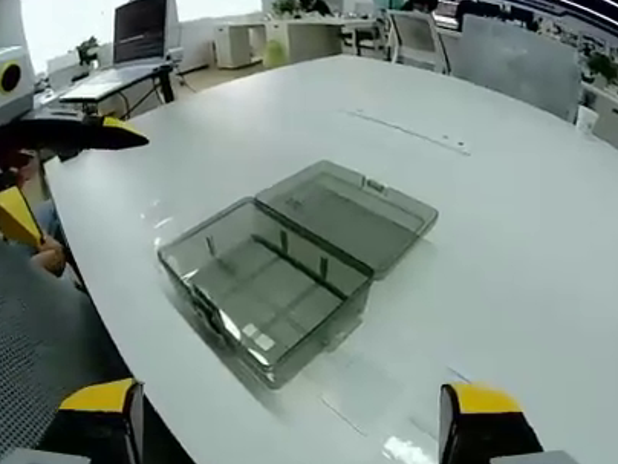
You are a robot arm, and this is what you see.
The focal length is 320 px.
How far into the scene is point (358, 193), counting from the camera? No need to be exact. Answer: 38cm.
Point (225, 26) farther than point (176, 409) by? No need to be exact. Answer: Just about 364cm.
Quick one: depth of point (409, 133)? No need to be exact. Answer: The depth is 57cm.
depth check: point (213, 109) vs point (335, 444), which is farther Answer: Farther: point (213, 109)
